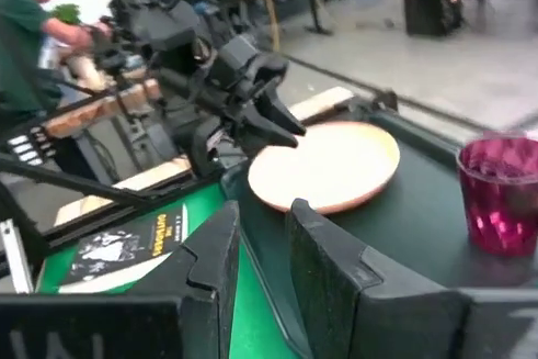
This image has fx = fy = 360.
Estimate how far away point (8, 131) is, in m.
1.821
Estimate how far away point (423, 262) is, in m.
0.414
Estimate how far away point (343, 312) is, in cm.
6.3
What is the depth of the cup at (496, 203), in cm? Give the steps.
Real span ≈ 13.5 cm
Edge pixels: (481, 248), (520, 134)
Span in pixels = sqrt((520 - 481)^2 + (248 - 134)^2) = 120 px
Depth = focal length * real span / span in pixels = 360 * 13.5 / 120 = 40.5 cm
